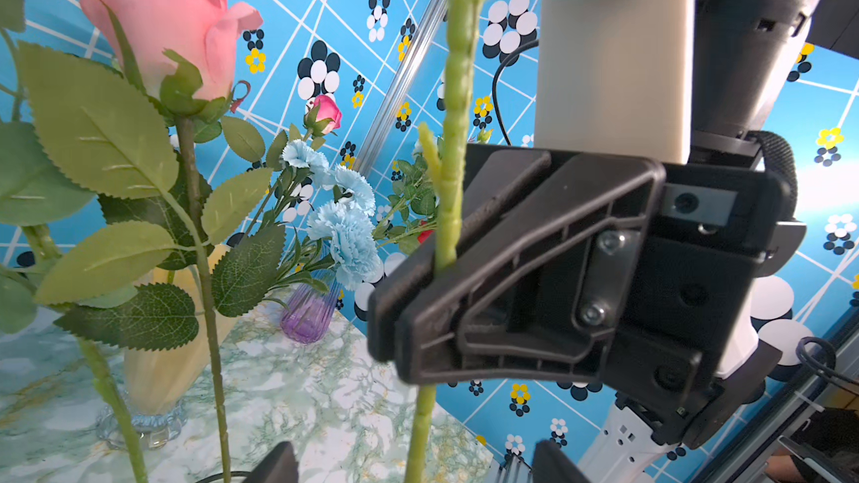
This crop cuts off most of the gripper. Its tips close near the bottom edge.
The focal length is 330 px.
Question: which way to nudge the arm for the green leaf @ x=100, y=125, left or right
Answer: From what I can see, left.

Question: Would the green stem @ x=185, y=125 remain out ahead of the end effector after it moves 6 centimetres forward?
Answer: Yep.

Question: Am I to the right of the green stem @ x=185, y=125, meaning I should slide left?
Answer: Yep.

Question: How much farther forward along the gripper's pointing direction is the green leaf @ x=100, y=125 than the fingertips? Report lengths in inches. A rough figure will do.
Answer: That'd be 2 inches.

